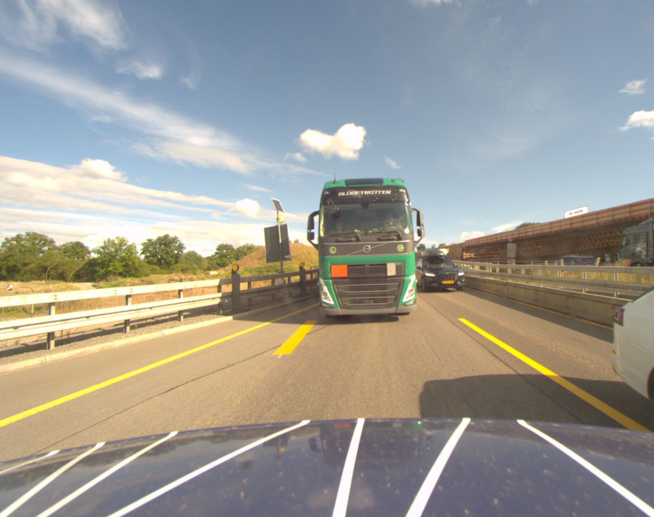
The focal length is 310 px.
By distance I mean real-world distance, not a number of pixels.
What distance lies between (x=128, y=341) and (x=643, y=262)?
2647cm

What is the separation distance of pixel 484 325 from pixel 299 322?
4.91 metres

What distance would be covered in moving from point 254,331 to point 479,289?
1069 centimetres

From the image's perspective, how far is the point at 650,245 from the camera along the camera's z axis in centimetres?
1704

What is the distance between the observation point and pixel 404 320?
8196mm

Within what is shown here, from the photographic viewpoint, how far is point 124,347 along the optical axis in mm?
6822

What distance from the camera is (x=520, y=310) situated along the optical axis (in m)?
8.86

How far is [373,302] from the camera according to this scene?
7.44m

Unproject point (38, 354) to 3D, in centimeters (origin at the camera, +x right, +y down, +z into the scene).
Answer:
(-577, 194, 703)

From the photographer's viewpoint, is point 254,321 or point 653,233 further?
point 653,233

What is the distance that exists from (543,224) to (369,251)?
39247 mm

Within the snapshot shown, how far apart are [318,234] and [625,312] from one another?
19.4ft

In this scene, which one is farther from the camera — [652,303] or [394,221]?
[394,221]

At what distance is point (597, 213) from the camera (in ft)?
90.7

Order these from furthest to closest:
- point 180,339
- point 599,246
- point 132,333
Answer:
point 599,246 > point 132,333 > point 180,339

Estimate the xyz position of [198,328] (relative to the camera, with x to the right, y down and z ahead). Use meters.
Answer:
(-3.20, 1.79, 8.34)

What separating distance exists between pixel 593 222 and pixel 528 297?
1104 inches

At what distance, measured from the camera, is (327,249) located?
7389 millimetres

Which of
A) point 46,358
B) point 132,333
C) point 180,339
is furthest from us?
point 132,333

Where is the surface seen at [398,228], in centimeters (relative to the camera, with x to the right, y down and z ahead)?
(218, -90, 904)

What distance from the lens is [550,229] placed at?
1374 inches

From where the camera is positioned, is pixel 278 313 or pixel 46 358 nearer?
pixel 46 358

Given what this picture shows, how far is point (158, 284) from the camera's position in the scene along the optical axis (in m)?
80.8
